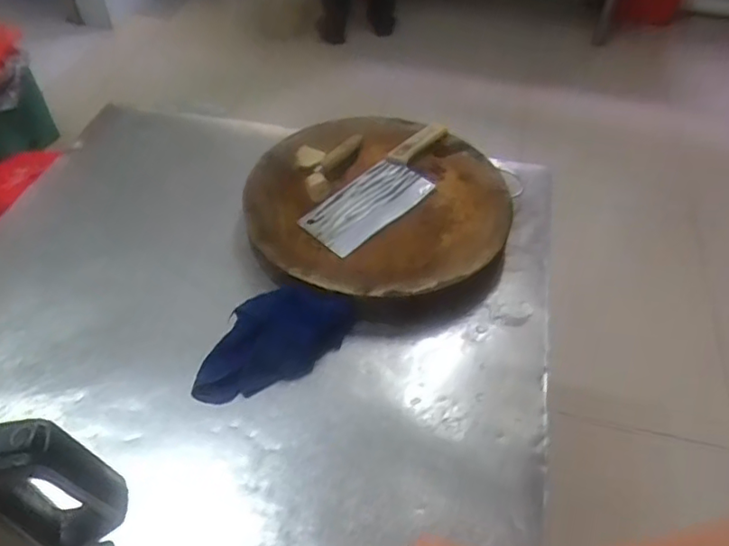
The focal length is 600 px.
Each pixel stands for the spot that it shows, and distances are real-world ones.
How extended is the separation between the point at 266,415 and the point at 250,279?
0.24 m

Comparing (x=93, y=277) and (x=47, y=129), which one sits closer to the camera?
(x=93, y=277)

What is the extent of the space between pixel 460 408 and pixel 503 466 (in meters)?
0.08

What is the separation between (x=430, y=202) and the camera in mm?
882

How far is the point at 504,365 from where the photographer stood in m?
0.76

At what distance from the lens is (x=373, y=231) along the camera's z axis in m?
0.87

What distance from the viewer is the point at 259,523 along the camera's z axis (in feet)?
2.03

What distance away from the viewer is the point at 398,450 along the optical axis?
0.67 meters

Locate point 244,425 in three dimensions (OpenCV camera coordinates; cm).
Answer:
(-13.5, 17.2, 67.1)

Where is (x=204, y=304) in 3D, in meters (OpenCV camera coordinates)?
(-0.218, 0.044, 0.813)

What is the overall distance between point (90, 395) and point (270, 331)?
223 millimetres

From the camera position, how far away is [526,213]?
0.97 m

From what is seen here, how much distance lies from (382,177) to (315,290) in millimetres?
231

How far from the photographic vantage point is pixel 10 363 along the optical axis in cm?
73.5

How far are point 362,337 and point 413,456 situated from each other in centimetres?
16.9

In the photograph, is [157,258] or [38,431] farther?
[157,258]

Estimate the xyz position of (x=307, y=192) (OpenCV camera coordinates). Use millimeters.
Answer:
(-86, -121, 891)

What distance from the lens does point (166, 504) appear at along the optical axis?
636 mm

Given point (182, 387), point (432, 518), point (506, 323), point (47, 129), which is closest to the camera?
point (432, 518)

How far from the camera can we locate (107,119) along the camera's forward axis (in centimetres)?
120.9

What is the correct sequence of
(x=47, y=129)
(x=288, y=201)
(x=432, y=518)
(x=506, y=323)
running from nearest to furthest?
(x=432, y=518) < (x=506, y=323) < (x=288, y=201) < (x=47, y=129)

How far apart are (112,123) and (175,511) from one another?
2.788 feet

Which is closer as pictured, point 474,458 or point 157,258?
point 474,458
